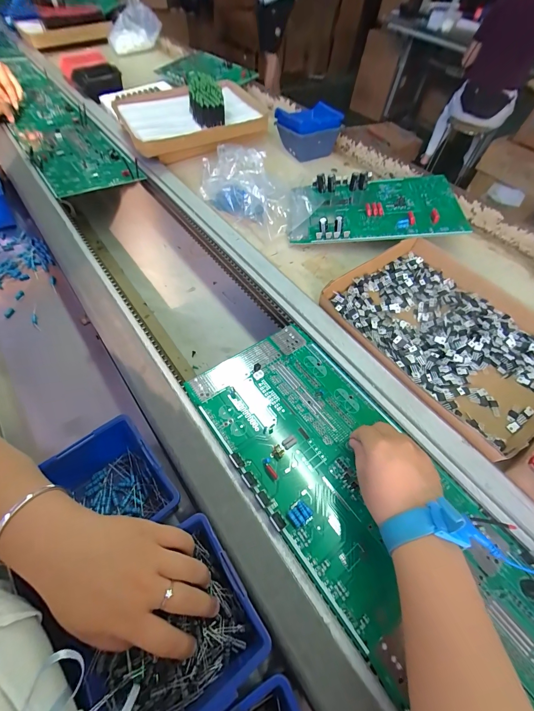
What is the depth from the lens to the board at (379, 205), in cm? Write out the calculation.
Edge pixels: (290, 211), (459, 204)
Physical size across the view: about 32.0 cm
Apparent size = sqrt((459 - 290)^2 + (211 - 204)^2) = 169 px
Focal length: about 300 px
Distance from the camera = focal length * physical size / apparent size = 300 * 32.0 / 169 = 56.8 cm
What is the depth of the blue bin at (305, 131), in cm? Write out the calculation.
Edge pixels: (274, 116), (344, 116)
Physical size across the view: about 16.6 cm
Apparent size = 344 - 274 = 70 px
Distance from the camera = focal length * physical size / apparent size = 300 * 16.6 / 70 = 71.1 cm
